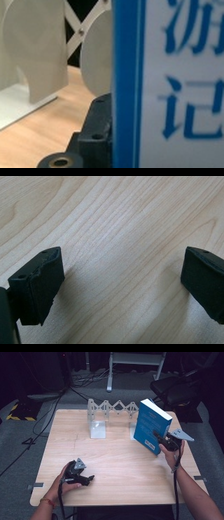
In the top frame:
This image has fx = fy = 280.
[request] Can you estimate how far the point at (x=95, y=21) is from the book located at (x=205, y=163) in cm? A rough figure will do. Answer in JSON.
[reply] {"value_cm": 21}
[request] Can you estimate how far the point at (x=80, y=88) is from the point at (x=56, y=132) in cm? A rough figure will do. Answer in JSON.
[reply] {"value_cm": 12}
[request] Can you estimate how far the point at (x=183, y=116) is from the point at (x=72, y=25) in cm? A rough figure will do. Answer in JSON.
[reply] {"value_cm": 35}
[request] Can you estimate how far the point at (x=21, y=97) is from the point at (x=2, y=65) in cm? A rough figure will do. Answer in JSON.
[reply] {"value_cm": 6}
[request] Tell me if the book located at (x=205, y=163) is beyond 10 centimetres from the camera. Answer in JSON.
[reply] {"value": false}
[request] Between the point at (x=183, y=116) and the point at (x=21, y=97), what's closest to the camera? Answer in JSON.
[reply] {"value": "point at (x=183, y=116)"}
